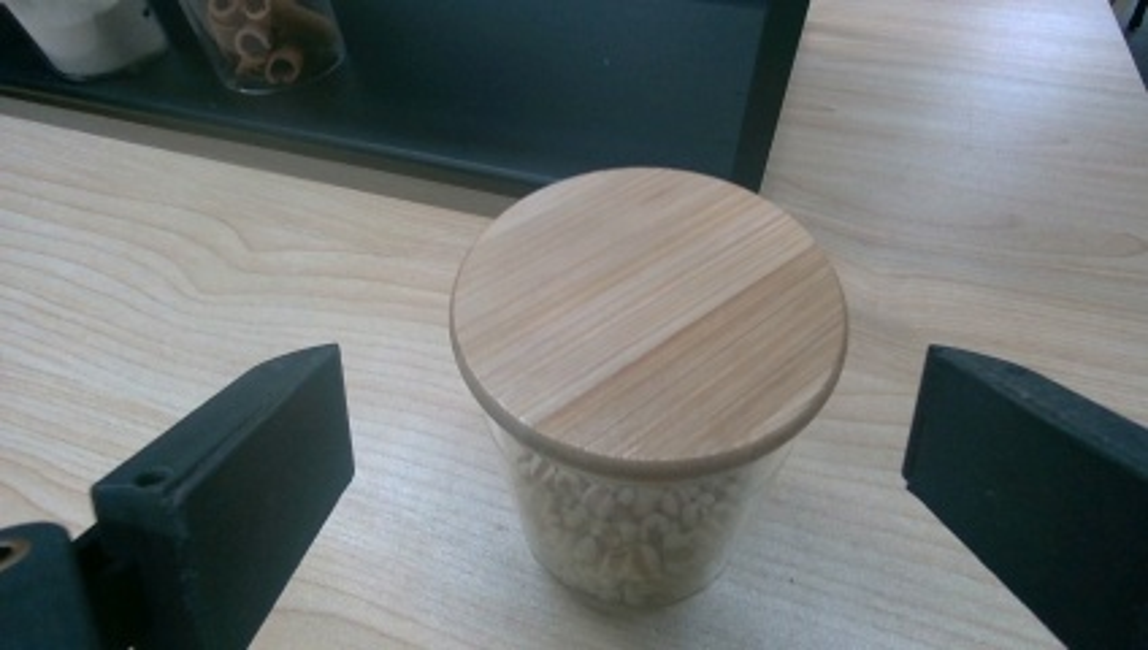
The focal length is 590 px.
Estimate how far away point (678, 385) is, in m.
0.086
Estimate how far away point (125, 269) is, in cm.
22.5
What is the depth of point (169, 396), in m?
0.189
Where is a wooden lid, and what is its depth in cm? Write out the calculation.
Pixel: (648, 304)
Endpoints: (453, 323), (846, 323)
Apparent size = 846 - 453 = 393 px
Physical size ≈ 6.2 cm
Depth = focal length * physical size / apparent size = 590 * 6.2 / 393 = 9.3 cm
